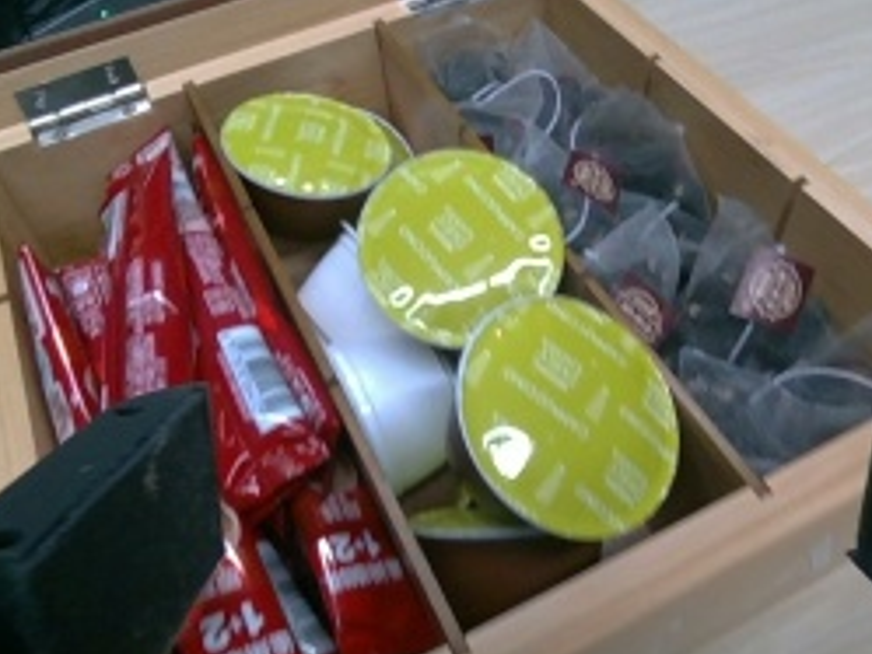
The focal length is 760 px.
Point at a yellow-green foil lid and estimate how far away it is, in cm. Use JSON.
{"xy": [565, 410], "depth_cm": 16.0}
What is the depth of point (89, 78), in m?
0.254
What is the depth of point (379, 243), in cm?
19.6
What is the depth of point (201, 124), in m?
0.247
